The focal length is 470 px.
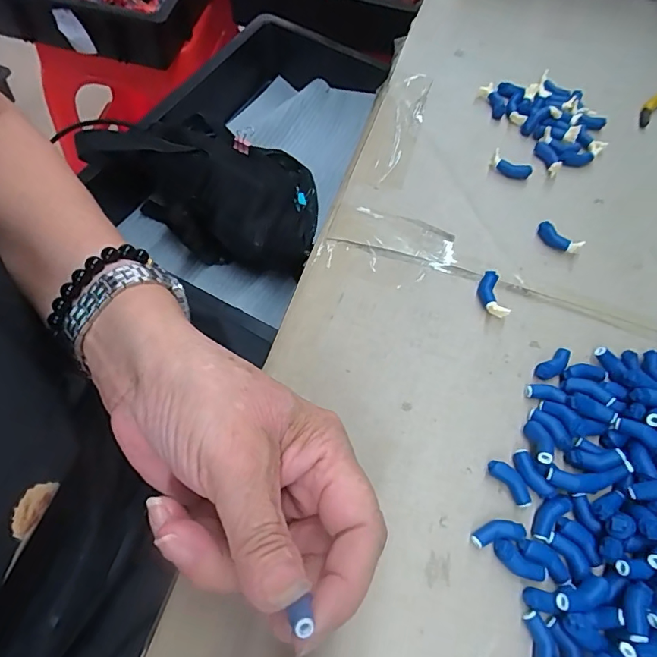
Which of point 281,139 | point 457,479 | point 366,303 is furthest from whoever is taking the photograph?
point 281,139

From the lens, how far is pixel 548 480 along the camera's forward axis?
0.726 ft

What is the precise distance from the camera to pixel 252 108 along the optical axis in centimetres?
70.7

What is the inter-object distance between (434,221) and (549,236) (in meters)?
0.074

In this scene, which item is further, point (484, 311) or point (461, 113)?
point (461, 113)

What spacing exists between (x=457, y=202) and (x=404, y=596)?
23.0cm

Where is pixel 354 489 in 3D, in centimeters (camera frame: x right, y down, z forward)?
(1.0, 6.0, 17.7)

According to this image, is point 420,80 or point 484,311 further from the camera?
point 420,80

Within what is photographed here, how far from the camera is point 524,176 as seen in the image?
329 millimetres

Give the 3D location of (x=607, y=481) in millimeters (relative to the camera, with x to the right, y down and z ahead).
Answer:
(134, 73, 227)

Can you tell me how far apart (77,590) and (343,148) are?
0.571 meters

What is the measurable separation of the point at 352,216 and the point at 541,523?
20.4 centimetres

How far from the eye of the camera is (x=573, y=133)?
35.3cm

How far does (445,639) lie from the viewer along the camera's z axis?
0.199m

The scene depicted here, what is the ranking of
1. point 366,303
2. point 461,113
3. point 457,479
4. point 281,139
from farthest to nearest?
1. point 281,139
2. point 461,113
3. point 366,303
4. point 457,479

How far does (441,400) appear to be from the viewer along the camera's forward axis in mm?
246

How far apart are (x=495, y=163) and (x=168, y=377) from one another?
0.271 meters

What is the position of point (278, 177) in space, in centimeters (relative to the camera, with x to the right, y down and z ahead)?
(-5.8, -17.3, 54.1)

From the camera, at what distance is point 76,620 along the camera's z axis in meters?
0.266

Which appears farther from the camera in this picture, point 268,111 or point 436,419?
point 268,111

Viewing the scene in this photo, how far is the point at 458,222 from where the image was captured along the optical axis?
298 mm

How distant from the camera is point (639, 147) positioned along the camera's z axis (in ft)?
1.212

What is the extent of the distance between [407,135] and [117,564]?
0.347 metres
